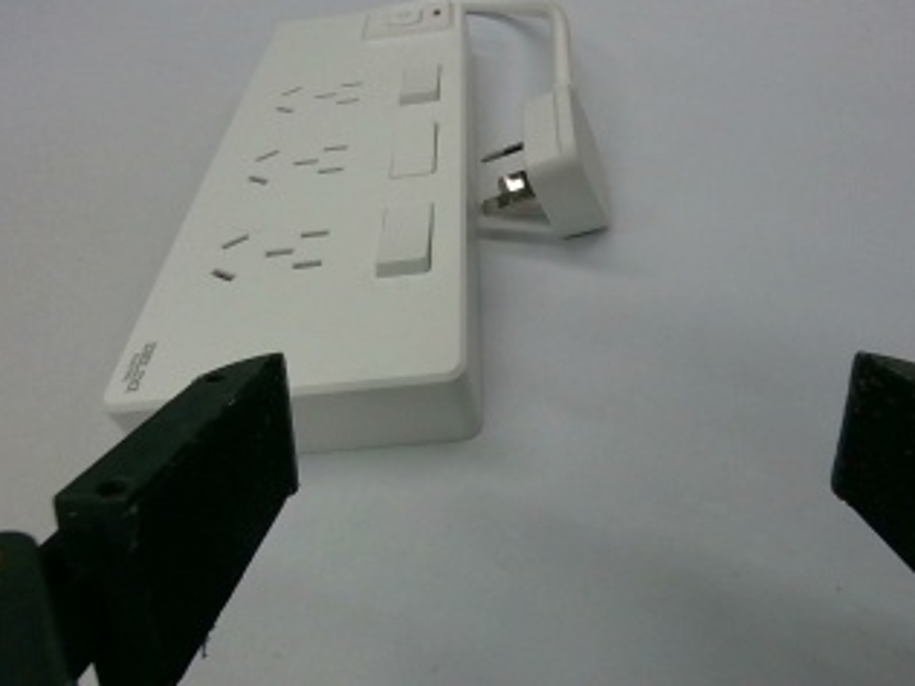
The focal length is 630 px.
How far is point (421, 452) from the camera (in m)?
0.15
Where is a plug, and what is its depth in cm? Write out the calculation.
Pixel: (551, 192)
Edge pixels: (544, 96), (544, 235)
Apparent size = 235 − 96 = 139 px
Real size ≈ 4.3 cm
Depth = focal length × real size / apparent size = 630 × 4.3 / 139 = 19.5 cm
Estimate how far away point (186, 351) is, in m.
0.15
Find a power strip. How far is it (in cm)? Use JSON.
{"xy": [319, 267], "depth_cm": 16.7}
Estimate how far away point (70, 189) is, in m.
0.25
